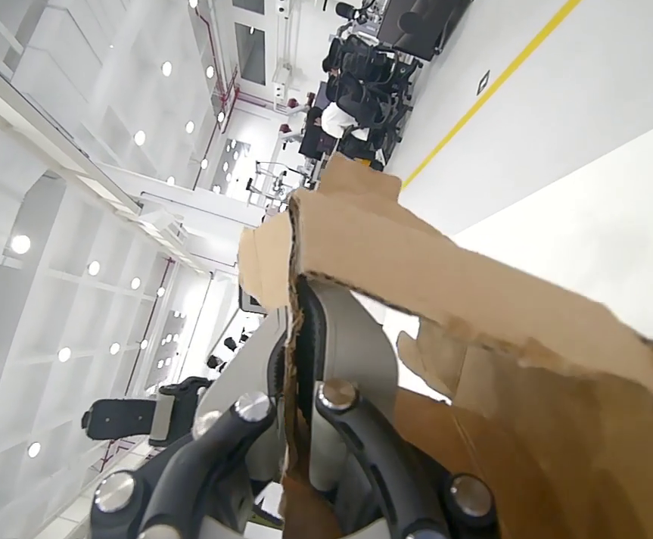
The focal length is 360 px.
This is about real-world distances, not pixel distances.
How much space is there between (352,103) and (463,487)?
10.557 ft

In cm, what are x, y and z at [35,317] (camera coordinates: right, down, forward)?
(-362.4, 57.4, 416.5)

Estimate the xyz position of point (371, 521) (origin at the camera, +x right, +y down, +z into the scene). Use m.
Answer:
(0.009, 0.051, 0.067)

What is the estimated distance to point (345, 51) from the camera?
2958 millimetres

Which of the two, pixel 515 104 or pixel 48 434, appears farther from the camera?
pixel 48 434

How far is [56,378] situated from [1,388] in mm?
815

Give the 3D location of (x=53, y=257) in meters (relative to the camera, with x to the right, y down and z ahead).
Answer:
(-3.459, -0.179, 4.326)

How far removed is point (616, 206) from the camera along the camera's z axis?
29.4 cm

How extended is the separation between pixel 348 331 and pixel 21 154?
5356 millimetres

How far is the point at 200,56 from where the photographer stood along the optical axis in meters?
5.646

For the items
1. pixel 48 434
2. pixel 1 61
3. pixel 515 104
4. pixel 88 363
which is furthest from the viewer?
pixel 88 363

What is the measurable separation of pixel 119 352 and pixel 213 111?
4.497 meters

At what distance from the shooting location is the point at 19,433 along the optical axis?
399.8 centimetres

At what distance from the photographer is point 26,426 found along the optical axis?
4.106 m

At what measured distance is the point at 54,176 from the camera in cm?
436.3

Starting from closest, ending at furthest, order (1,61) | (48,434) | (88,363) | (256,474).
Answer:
(256,474)
(1,61)
(48,434)
(88,363)

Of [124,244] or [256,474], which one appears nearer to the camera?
[256,474]

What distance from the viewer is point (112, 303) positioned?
5.626m

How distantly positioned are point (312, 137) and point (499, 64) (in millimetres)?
1947

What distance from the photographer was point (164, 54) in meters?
5.110

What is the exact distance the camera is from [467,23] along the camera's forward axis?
7.698ft

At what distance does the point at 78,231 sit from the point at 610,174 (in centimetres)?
567.2

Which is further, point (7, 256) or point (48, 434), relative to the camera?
point (48, 434)
